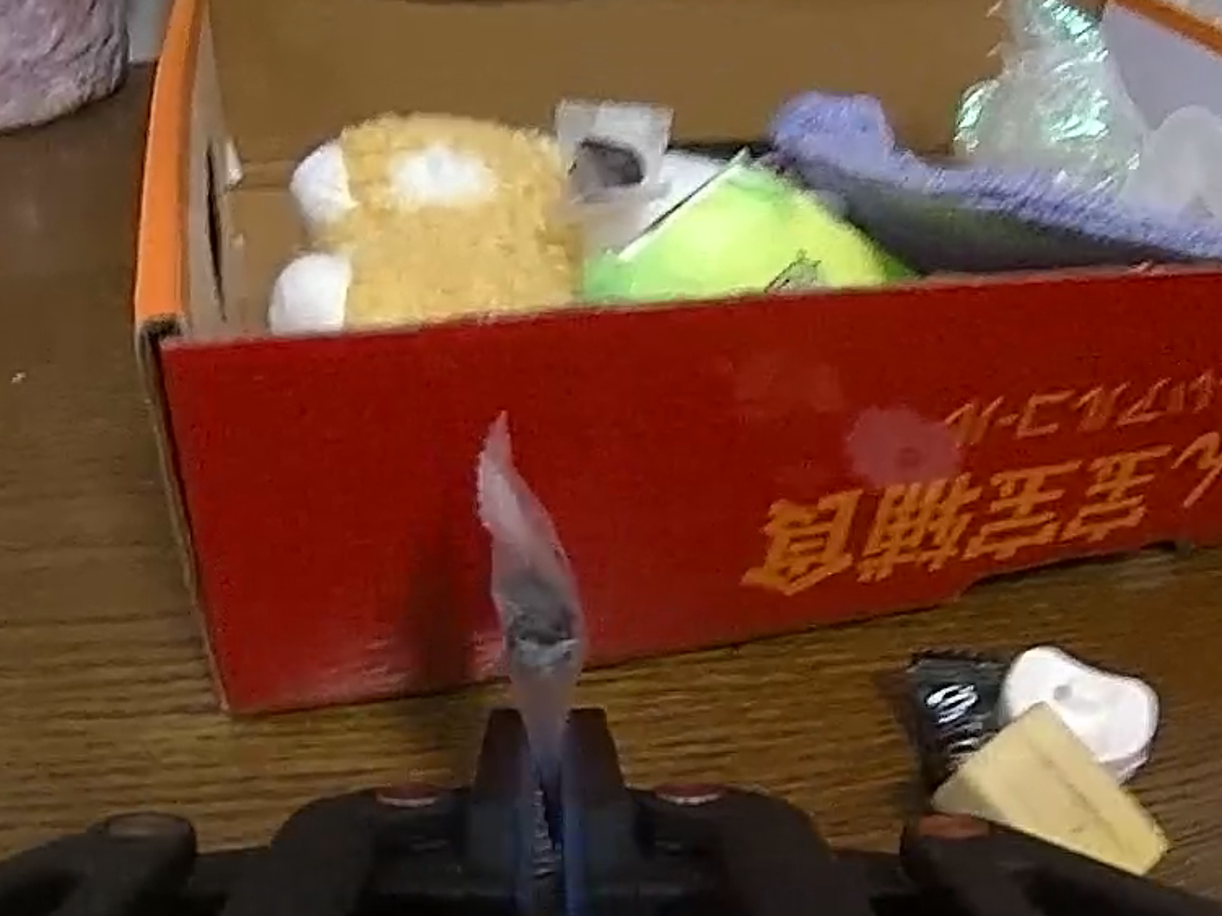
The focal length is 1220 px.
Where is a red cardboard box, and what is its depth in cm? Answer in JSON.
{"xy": [882, 492], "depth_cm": 19.3}
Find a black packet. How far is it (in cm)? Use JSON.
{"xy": [955, 705], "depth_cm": 18.8}
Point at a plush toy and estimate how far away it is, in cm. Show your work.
Position in the image: (433, 217)
Edges: (304, 228), (565, 204)
Apparent size = √((565 - 304)² + (228 - 204)²) = 262 px
Real size ≈ 5.2 cm
Depth = focal length × real size / apparent size = 1220 × 5.2 / 262 = 24.2 cm
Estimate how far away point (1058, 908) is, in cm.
8.2
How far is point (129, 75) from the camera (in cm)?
47.9
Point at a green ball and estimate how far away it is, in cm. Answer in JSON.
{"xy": [728, 251], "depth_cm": 22.1}
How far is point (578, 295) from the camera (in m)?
0.223
